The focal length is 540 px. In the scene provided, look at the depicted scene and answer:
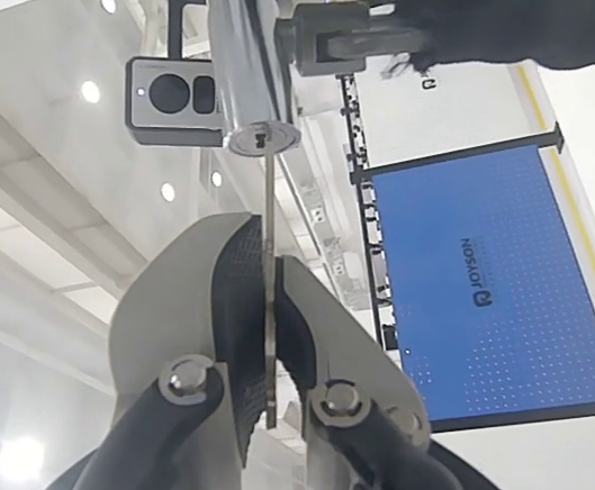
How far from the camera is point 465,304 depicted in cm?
271.3

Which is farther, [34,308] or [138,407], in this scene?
[34,308]

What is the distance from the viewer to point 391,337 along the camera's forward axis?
2.837 meters

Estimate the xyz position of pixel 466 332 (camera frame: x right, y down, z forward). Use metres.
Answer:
(0.819, 0.424, 2.651)

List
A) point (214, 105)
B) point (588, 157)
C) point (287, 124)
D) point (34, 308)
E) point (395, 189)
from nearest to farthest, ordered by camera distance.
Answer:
point (287, 124) → point (214, 105) → point (588, 157) → point (395, 189) → point (34, 308)

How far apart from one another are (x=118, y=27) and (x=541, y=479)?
5976 mm

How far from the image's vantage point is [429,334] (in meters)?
2.696

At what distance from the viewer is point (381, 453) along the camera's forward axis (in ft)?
0.262

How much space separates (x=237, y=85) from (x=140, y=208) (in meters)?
6.567

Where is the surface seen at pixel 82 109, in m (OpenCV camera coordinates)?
(-2.373, -1.500, 5.813)

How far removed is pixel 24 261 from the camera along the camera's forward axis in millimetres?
5467

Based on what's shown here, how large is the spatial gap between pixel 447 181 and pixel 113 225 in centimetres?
414.9

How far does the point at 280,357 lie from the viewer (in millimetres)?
111

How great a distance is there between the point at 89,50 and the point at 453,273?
15.967 ft

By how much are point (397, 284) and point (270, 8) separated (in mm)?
2789

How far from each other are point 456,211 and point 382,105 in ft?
2.801

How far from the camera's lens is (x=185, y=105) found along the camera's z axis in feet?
0.785

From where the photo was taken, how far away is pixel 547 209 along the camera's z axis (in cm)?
284.6

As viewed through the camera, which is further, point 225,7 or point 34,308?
point 34,308

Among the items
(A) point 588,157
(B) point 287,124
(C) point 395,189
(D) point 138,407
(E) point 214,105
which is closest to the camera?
(D) point 138,407

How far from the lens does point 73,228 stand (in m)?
5.782

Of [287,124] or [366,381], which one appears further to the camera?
[287,124]

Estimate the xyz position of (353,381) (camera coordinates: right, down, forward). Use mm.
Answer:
(10, 24, 94)
